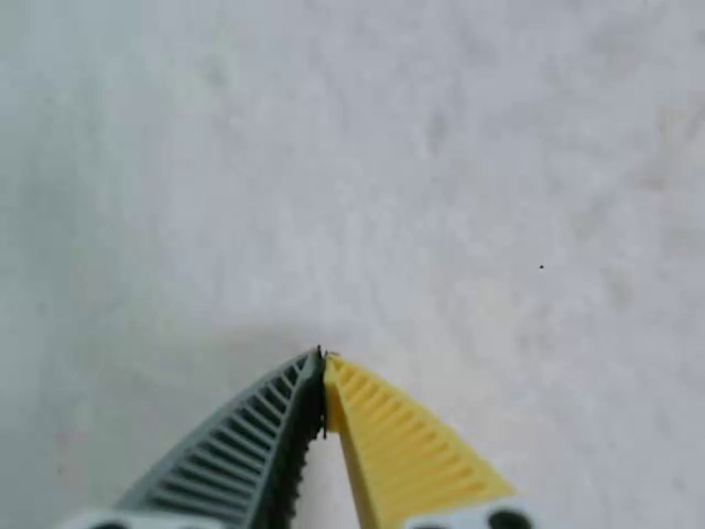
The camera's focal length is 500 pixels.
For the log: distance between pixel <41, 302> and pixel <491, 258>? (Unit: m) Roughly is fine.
approx 0.14 m
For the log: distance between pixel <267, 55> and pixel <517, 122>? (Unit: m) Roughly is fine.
approx 0.08 m
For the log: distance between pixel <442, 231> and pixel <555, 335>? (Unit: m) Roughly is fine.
approx 0.04 m
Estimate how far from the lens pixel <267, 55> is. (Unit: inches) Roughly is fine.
Depth: 6 in.
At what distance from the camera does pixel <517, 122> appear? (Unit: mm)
It's about 153 mm away.
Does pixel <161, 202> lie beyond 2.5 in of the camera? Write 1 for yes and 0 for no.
1
